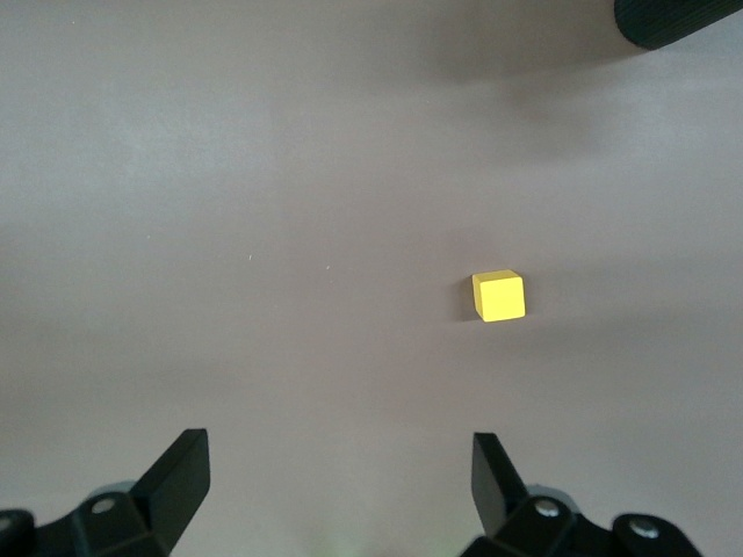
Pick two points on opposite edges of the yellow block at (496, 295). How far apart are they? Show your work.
Real span ≈ 5.5 cm
Opposite edges: (475, 298), (522, 293)
Span in pixels = sqrt((522 - 475)^2 + (298 - 293)^2) = 47 px
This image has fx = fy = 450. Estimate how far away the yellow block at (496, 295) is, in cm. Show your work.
Depth = focal length * real span / span in pixels = 450 * 5.5 / 47 = 52.7 cm
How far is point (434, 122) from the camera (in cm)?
53.3
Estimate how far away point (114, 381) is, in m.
0.607
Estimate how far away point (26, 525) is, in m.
0.106
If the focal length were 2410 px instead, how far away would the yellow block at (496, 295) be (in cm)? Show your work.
Depth = focal length * real span / span in pixels = 2410 * 5.5 / 47 = 282.0 cm
